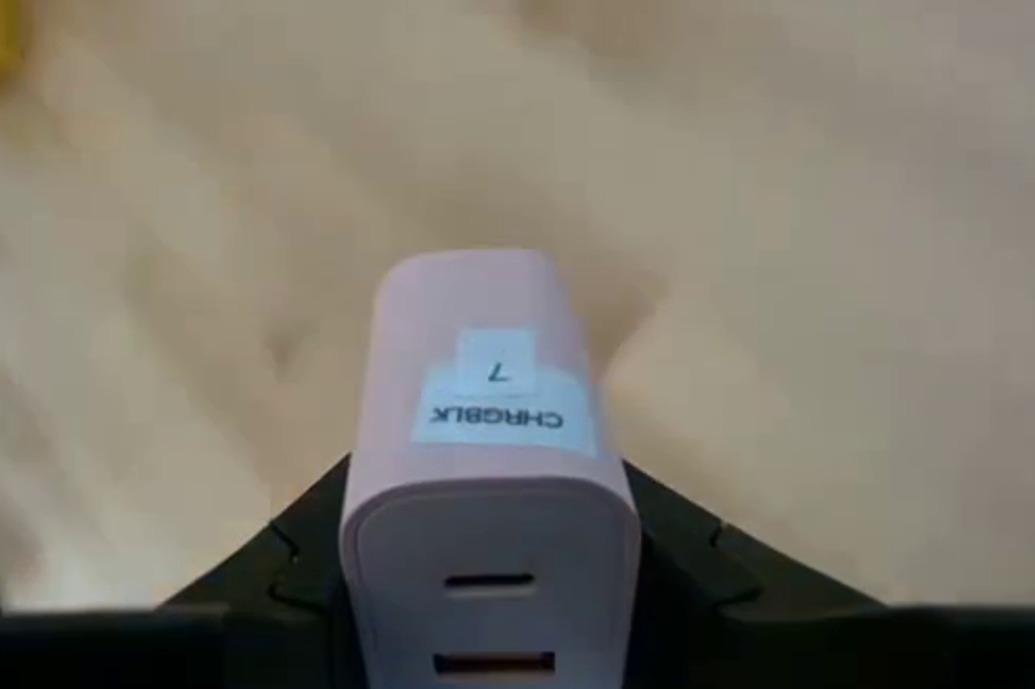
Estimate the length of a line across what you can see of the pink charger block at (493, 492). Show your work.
Actual span ≈ 2.7 cm
Edge pixels: (346, 492), (631, 492)
Span in the image = 631 - 346 = 285 px
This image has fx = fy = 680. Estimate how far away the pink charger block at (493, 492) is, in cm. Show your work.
Distance from the camera = focal length * actual span / span in the image = 680 * 2.7 / 285 = 6.4 cm
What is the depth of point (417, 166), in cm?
31.5
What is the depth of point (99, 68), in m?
0.436
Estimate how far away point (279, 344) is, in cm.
33.6
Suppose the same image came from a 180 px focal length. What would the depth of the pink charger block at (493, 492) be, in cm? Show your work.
Distance from the camera = focal length * actual span / span in the image = 180 * 2.7 / 285 = 1.7 cm
